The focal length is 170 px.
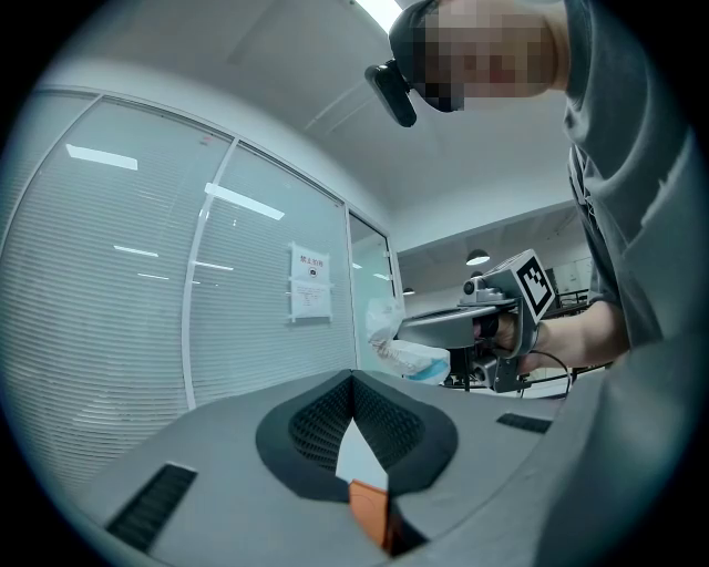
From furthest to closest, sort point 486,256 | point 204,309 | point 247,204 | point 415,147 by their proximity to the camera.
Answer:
point 486,256 > point 415,147 > point 247,204 > point 204,309

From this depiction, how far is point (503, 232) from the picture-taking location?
4189 mm

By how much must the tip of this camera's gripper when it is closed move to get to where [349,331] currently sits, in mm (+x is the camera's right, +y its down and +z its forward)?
(-66, 334, 1181)

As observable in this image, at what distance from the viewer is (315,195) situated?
1.302 metres

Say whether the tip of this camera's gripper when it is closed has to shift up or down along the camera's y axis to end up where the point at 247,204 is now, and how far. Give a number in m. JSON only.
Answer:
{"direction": "up", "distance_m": 0.515}

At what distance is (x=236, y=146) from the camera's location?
775 mm

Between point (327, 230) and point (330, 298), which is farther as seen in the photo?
point (327, 230)

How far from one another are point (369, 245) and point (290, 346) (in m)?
1.435

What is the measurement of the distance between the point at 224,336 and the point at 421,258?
5.727 m

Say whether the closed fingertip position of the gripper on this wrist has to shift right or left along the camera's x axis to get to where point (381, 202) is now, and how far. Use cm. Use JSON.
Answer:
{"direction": "right", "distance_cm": 37.1}

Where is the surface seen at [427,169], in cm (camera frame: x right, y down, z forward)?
(115.4, -186.4, 232.5)

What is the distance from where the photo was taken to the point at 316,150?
1.412 metres

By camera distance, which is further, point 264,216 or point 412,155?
point 412,155

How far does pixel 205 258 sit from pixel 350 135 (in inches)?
89.36

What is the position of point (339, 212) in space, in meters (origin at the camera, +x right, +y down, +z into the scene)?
(-0.166, -0.683, 1.527)

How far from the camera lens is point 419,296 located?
624.1 centimetres

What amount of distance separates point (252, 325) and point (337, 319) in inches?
24.04

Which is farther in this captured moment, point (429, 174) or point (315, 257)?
point (429, 174)

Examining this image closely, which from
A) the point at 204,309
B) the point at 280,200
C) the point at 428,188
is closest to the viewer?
the point at 204,309

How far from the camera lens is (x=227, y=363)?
1.977 ft

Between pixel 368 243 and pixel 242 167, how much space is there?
143.3 centimetres

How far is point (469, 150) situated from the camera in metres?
1.879

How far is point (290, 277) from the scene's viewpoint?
975mm

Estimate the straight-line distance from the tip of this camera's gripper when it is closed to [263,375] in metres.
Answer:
0.877

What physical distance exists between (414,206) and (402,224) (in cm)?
35.2

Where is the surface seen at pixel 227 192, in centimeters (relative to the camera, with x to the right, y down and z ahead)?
(-72.3, -51.0, 73.0)

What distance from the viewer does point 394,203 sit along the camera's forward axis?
258.9cm
